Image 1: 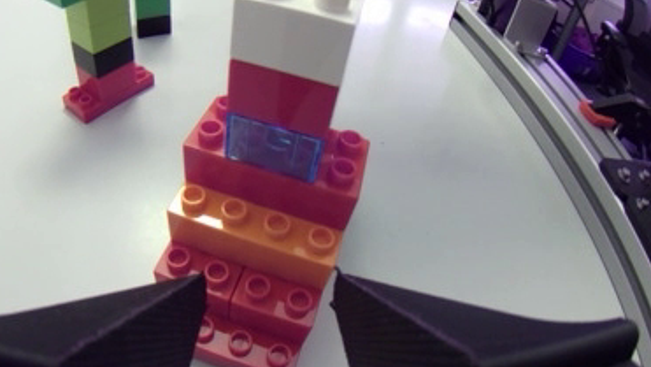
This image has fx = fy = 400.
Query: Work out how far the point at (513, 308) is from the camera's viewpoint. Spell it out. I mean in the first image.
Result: twenty-one centimetres
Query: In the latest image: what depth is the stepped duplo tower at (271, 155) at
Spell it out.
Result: thirteen centimetres
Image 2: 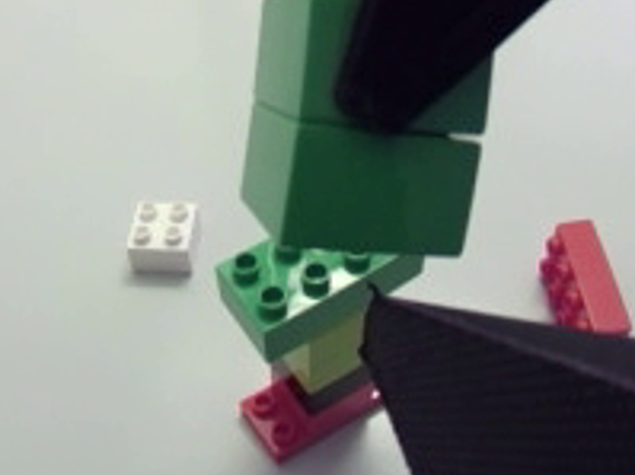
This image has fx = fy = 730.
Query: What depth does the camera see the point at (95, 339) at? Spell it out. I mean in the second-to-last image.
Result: six centimetres
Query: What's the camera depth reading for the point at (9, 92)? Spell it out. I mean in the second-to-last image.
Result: twenty-three centimetres
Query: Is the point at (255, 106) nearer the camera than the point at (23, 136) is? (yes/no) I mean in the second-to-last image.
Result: yes
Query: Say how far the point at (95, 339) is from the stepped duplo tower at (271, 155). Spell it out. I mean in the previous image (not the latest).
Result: eight centimetres
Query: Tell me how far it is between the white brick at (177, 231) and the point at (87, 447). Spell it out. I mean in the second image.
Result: eleven centimetres
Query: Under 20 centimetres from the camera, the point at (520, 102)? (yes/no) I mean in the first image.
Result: no
